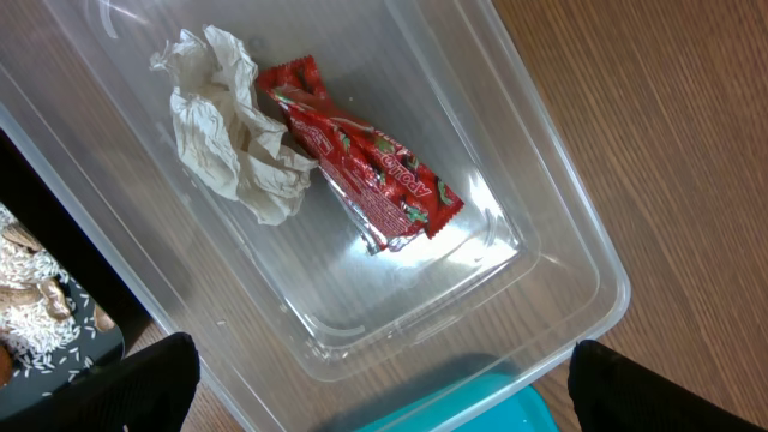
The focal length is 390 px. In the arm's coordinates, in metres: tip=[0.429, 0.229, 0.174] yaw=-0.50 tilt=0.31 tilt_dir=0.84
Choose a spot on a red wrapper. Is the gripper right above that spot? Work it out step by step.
Red wrapper: pixel (401, 203)
Going straight down, the gripper lands at: (367, 232)
Offset right in the picture ≈ 0.019 m
Offset up in the picture ≈ 0.021 m
Picture right, in the arm's axes = (cos(yaw), sin(yaw)) = (cos(-0.50), sin(-0.50)) = (0.878, -0.479)
Picture up, in the arm's axes = (-sin(yaw), cos(yaw)) = (0.479, 0.878)
Move = offset right × picture right + offset up × picture up = 0.019 × (0.878, -0.479) + 0.021 × (0.479, 0.878) = (0.027, 0.009) m
Goal = tip + move = (0.429, 0.229) + (0.027, 0.009) = (0.456, 0.238) m
Length of the move = √(0.027² + 0.009²) = 0.028 m
Lined up (within 0.02 m)? 0.028 ≥ 0.02, so no
